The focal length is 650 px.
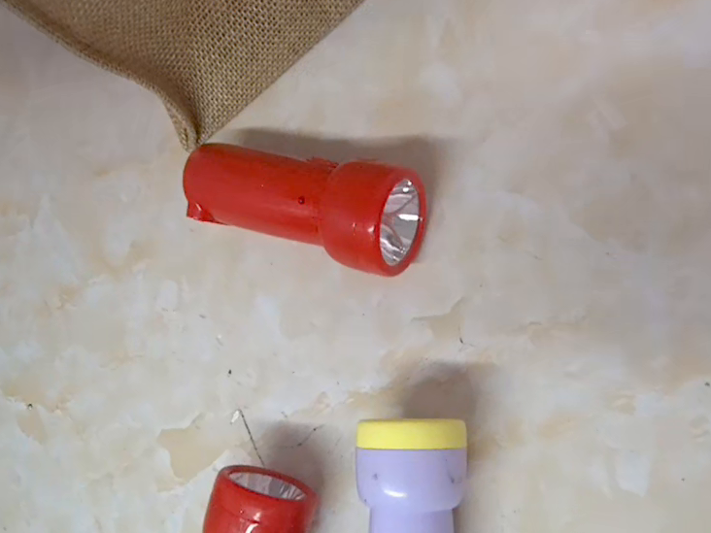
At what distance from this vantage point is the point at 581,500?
252 mm

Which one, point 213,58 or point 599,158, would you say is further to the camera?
point 213,58

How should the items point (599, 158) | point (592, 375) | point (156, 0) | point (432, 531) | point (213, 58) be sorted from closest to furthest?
point (432, 531) < point (592, 375) < point (599, 158) < point (156, 0) < point (213, 58)

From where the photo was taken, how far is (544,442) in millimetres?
264

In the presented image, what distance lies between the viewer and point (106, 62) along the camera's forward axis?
32.1 cm

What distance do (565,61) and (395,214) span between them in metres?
0.105

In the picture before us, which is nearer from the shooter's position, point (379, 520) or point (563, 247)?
point (379, 520)

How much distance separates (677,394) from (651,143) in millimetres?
101

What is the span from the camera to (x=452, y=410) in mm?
285

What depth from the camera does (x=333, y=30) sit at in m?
0.364

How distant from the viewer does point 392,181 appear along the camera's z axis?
0.280 m

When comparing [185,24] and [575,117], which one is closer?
[575,117]

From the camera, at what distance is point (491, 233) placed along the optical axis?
0.298 metres

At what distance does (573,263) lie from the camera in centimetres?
27.8

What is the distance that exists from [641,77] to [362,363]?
172mm

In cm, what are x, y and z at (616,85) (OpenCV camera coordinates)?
(11.6, -7.3, 29.0)

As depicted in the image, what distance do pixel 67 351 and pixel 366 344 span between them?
0.190 metres

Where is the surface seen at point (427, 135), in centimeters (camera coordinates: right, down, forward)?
(3.7, -5.7, 32.5)

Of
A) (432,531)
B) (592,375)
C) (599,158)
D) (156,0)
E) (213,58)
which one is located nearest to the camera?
(432,531)

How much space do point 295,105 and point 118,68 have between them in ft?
0.283

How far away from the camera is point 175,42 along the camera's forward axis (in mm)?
345

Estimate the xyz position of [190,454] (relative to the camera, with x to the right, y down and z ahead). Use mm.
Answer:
(-84, 93, 339)

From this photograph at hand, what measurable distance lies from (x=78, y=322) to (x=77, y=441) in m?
0.064
